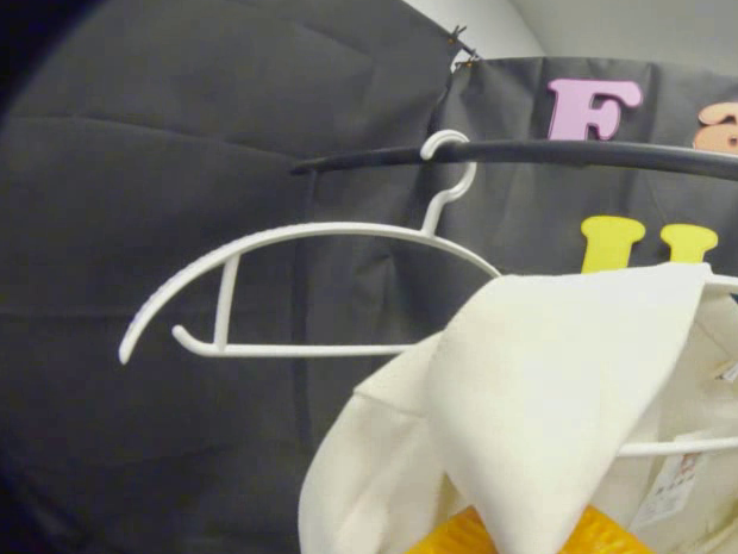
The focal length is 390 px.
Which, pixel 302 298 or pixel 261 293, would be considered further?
pixel 261 293

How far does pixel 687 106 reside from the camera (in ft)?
2.08

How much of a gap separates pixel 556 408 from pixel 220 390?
892 mm

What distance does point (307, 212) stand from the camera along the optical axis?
0.46 meters

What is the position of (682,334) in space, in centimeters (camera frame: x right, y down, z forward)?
(10.3, 2.2, 9.4)

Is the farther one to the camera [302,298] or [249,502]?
[249,502]

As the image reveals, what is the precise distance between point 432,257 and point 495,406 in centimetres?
89.2

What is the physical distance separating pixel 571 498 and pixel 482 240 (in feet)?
2.96

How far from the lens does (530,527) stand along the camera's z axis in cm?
7.4

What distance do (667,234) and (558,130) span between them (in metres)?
0.46

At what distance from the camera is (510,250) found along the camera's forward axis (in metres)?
0.87

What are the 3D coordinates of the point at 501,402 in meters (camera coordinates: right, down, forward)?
(0.037, 0.042, 0.100)

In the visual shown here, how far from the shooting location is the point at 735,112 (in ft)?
1.75

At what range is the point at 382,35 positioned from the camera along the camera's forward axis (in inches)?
38.04

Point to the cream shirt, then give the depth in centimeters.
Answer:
[548, 414], 9.2 centimeters

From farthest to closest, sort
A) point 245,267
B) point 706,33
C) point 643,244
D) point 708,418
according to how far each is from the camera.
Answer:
point 706,33
point 245,267
point 643,244
point 708,418

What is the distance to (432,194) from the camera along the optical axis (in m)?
1.04

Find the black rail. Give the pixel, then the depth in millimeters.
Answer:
(668, 157), 159 millimeters

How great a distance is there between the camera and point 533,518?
2.95 inches
